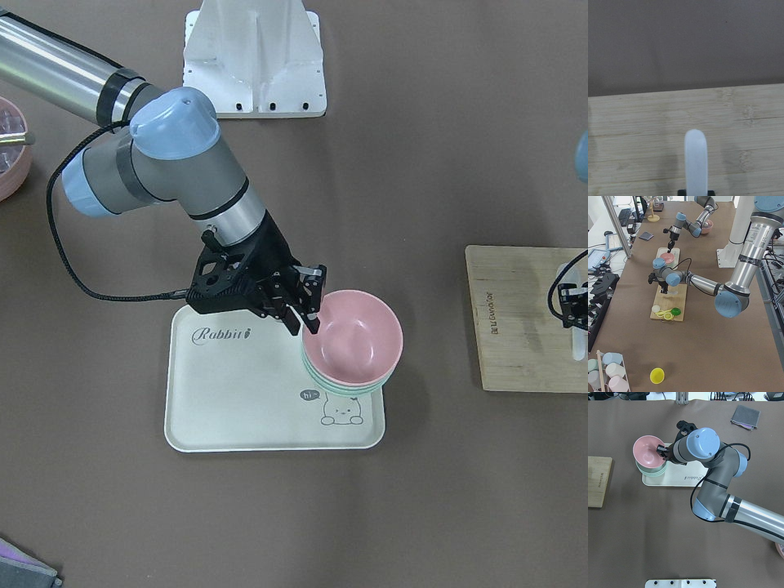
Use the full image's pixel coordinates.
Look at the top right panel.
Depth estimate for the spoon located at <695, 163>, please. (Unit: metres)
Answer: roughly 0.142 m
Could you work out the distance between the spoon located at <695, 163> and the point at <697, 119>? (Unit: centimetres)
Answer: roughly 5.5 cm
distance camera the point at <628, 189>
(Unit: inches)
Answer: roughly 7.3 in
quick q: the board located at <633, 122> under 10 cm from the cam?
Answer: no
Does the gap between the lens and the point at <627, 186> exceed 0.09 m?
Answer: yes
